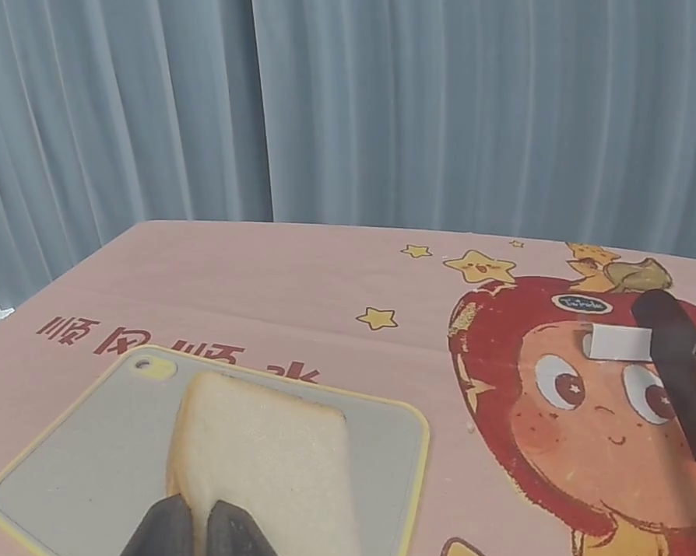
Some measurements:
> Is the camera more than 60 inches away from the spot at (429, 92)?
nope
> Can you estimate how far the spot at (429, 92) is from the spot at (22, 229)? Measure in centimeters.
About 161.1 centimeters.
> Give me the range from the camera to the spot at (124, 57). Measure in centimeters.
Estimated at 96.6 centimeters.
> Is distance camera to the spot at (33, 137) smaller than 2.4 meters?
yep
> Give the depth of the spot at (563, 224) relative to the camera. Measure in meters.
The spot at (563, 224) sits about 1.019 meters away.
